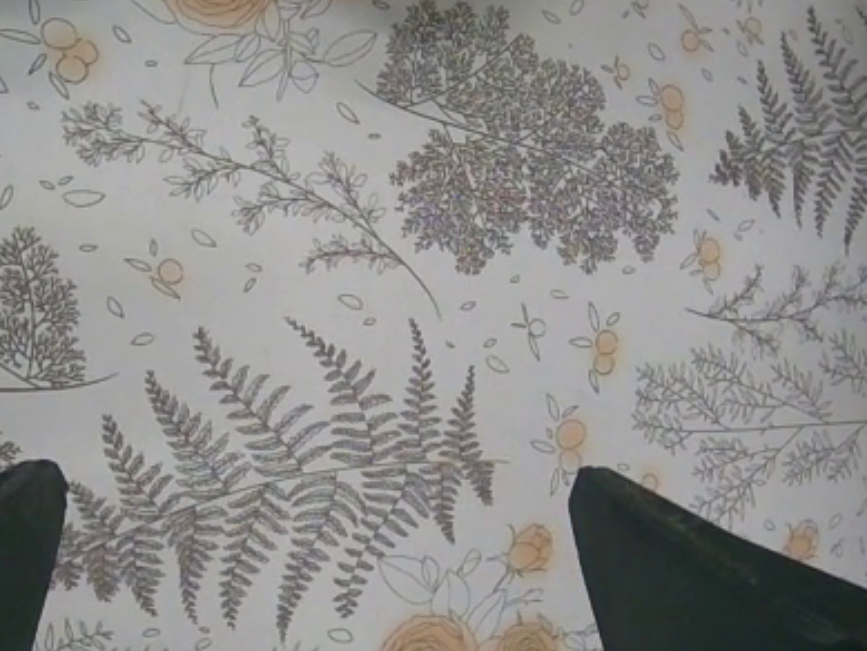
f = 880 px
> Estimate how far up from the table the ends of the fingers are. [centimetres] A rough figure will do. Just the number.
12
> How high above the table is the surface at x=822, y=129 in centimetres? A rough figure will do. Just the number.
0
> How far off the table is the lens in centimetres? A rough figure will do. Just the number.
26
